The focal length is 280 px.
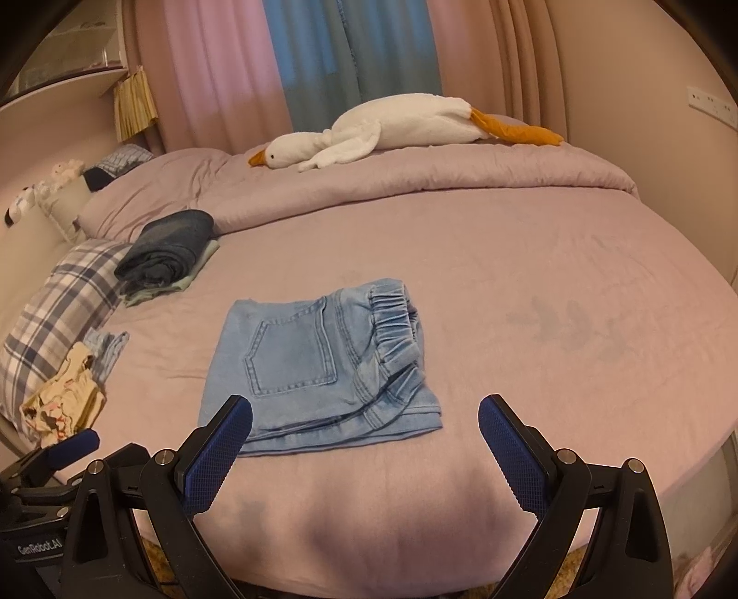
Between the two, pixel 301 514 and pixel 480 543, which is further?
pixel 301 514

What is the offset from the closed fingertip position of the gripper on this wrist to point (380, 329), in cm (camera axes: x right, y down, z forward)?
(1.0, -2.6, 9.8)

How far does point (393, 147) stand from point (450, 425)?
792 millimetres

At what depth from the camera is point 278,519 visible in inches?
7.16

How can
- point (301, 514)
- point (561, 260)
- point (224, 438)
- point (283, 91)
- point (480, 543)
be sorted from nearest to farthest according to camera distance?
point (224, 438)
point (480, 543)
point (301, 514)
point (561, 260)
point (283, 91)

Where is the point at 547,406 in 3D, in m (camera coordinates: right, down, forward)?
(0.164, 0.082, 0.212)

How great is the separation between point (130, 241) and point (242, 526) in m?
0.90

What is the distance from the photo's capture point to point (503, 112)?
108.9 cm

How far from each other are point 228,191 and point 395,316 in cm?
82.3

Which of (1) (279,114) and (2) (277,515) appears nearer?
(2) (277,515)

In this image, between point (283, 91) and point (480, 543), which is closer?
point (480, 543)

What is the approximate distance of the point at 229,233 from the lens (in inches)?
26.97

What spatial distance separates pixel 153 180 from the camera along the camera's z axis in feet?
2.51

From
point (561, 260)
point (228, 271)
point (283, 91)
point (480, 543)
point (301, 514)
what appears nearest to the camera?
point (480, 543)

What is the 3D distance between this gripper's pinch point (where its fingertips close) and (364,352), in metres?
0.11

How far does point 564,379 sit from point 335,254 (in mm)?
391

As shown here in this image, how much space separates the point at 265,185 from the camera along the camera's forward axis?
0.70 m

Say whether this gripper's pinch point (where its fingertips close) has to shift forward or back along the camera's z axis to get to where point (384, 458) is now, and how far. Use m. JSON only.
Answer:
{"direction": "forward", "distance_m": 0.084}

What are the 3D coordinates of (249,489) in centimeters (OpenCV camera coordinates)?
(-10.5, 15.4, 20.4)

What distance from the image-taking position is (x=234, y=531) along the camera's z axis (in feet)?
0.56

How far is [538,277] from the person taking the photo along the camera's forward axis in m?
0.34

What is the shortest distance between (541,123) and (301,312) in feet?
5.57

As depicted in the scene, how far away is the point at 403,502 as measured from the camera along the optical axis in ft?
0.60

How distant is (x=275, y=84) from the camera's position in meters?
1.03

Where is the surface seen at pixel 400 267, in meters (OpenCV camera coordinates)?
(0.048, -0.071, 0.413)

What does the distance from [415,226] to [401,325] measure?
0.34 m

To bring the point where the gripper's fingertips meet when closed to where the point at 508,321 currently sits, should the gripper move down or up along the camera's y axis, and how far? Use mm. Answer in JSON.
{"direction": "up", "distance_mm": 30}
